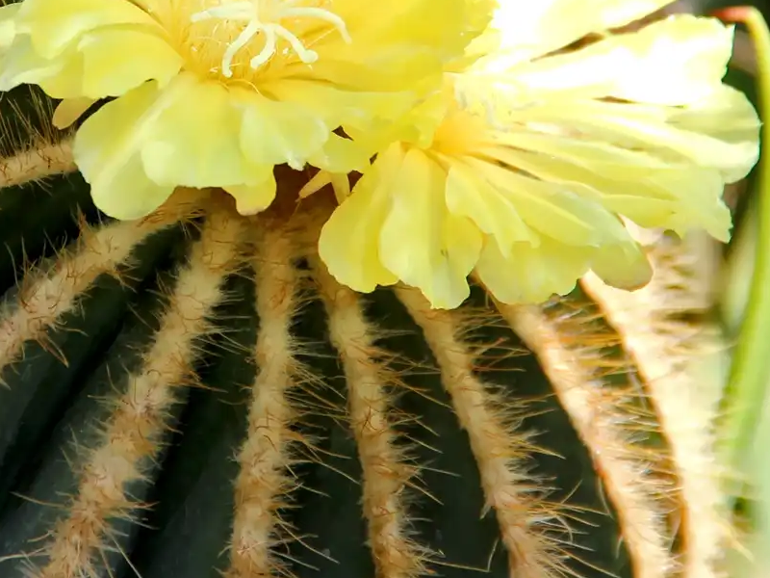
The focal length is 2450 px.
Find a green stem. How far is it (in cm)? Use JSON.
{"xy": [766, 249], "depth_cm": 28.4}
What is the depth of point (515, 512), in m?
0.242
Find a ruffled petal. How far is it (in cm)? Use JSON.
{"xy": [64, 44], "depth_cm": 21.7}
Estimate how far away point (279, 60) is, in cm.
22.7
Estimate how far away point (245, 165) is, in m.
0.214
